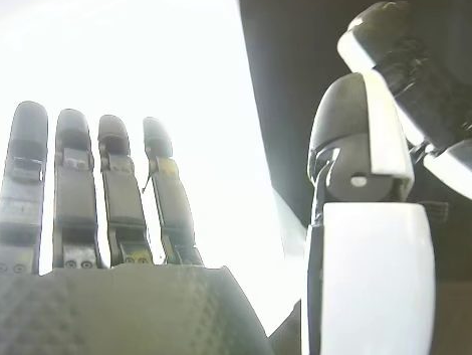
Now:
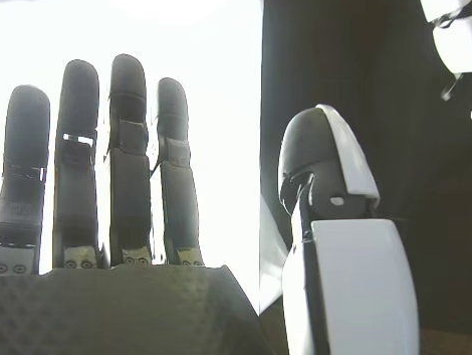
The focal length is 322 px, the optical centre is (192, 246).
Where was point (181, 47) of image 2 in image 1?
[149, 86]
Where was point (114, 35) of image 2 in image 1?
[68, 107]
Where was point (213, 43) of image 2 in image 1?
[187, 65]
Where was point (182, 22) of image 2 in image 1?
[143, 56]
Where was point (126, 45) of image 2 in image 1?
[84, 112]
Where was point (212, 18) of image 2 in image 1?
[179, 35]
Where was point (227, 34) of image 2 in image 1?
[202, 46]
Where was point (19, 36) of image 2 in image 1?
out of view
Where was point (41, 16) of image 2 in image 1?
out of view
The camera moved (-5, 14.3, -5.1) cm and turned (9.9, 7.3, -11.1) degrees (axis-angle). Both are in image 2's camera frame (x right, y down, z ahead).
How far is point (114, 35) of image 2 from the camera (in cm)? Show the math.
Match in image 1: (68, 107)
Lens distortion: too large to triangulate
Estimated depth ≈ 37.8 cm
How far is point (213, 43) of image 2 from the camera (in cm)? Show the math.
Match in image 1: (187, 65)
Lens distortion: small
With the camera's turn undone = (187, 65) rotated by (-9.9, -7.3, 11.1) degrees = (175, 130)
Parallax in y = 130 - 43 = 87 px
Pixels from centre = 130 - 246 = -116 px
Depth = (focal length × move down - pixels from centre × move ahead) / parallax = (322 × 14.3 - (-116) × (-5.1)) / 87 = (4604.6 - 591.6) / 87 = 4013 / 87 = 46.1 cm
